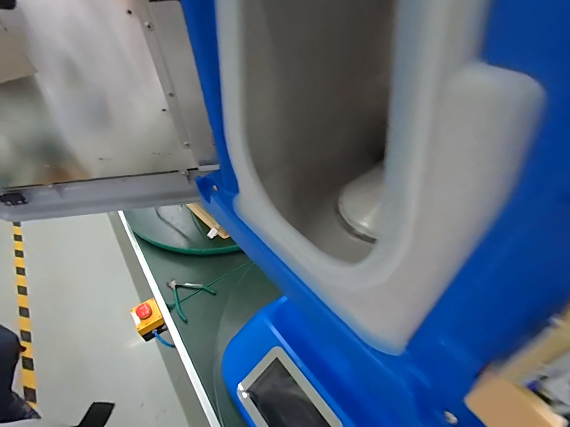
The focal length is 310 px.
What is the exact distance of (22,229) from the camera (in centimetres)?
168.6

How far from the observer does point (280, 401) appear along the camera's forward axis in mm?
811

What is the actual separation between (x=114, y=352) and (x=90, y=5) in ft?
4.788

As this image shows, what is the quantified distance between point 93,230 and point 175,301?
1.252 meters

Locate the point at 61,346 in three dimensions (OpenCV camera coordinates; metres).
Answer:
(-1.059, 0.630, 1.447)

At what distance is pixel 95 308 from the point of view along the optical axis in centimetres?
159.9

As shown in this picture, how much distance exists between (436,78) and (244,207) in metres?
0.234

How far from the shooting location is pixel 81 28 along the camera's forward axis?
1.755 ft

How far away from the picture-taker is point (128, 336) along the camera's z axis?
4.937 ft

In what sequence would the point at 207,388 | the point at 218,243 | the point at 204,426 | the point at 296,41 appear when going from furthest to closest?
the point at 204,426 > the point at 218,243 > the point at 207,388 > the point at 296,41

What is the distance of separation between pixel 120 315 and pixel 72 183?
1.405 m

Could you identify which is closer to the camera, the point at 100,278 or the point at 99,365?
the point at 99,365

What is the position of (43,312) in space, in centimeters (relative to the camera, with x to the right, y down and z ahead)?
(-122.7, 50.5, 155.0)

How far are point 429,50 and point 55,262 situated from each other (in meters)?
2.069

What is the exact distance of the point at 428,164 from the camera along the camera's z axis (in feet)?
0.439

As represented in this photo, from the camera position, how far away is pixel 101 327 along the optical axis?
5.047 ft

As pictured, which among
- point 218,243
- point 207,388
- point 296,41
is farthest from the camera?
point 218,243

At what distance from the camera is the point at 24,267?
1.603 m

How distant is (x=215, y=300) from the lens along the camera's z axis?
83.5 centimetres

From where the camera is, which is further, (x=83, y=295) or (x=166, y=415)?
(x=83, y=295)

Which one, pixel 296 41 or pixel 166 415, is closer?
pixel 296 41

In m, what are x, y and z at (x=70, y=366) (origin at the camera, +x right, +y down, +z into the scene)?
(-0.969, 0.690, 1.378)

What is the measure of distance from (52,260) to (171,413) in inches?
43.72
